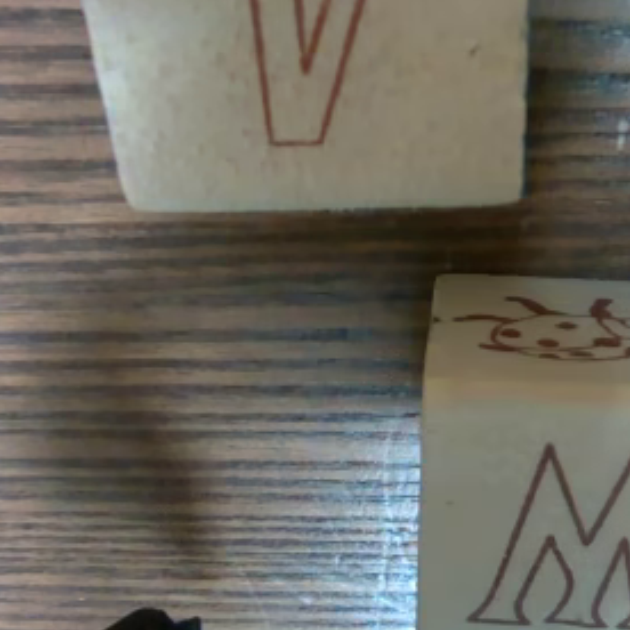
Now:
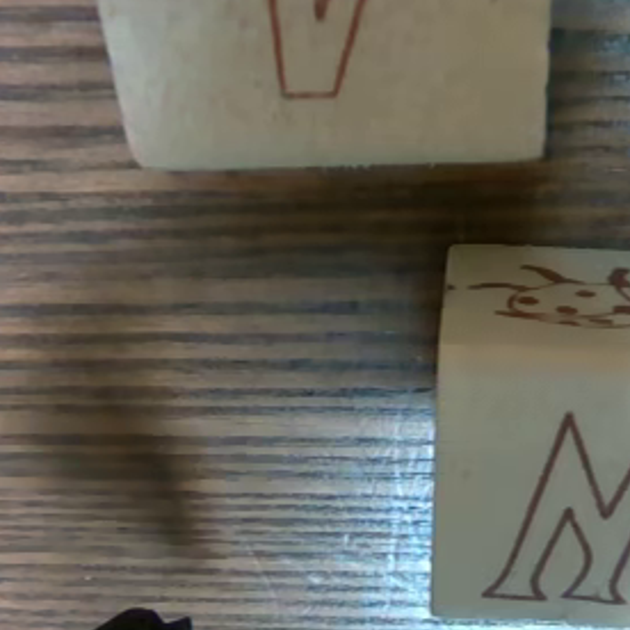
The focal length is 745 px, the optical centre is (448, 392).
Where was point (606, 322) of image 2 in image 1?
[586, 355]
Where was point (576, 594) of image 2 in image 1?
[559, 619]
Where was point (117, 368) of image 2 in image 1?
[111, 394]
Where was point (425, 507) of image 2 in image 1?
[414, 530]
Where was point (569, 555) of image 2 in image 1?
[551, 581]
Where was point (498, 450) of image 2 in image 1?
[481, 480]
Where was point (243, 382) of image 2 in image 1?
[235, 407]
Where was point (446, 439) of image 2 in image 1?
[430, 469]
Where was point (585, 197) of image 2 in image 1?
[568, 228]
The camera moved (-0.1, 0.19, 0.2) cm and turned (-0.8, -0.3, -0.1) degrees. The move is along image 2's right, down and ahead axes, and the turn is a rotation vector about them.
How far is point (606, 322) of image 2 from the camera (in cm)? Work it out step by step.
In image 1: (586, 355)
Lens distortion: small
With the camera's turn undone = (586, 355) rotated by (0.8, 0.3, 0.1) degrees = (590, 345)
Parallax in y = 345 - 322 = 23 px
Pixels from centre = 345 - 392 = -47 px
Depth = (focal length * move down - pixels from centre * move ahead) / parallax = (745 * 0.19 - (-47) * 0.2) / 23 = (141.55 - (-9.4)) / 23 = 150.95 / 23 = 6.6 cm
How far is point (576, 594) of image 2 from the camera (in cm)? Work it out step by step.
In image 1: (559, 619)
Lens distortion: small
With the camera's turn undone = (559, 619) rotated by (0.8, 0.3, 0.1) degrees = (562, 608)
Parallax in x = 562 - 576 = -14 px
Pixels from centre = 562 - 448 = 114 px
Depth = (focal length * move right - pixels from centre * move ahead) / parallax = (745 * (-0.1) - 114 * 0.2) / (-14) = (-74.5 - 22.8) / (-14) = -97.3 / (-14) = 7.0 cm
